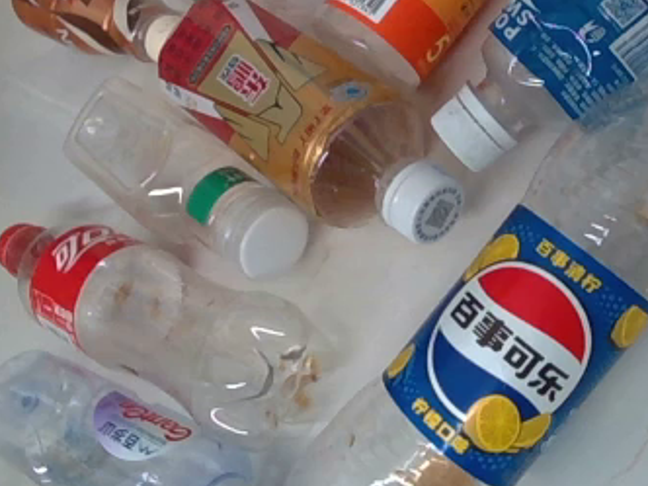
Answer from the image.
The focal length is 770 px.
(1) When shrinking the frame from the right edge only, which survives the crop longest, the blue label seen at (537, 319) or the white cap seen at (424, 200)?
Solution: the white cap
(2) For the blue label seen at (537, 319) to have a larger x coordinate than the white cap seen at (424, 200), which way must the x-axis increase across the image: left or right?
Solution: right
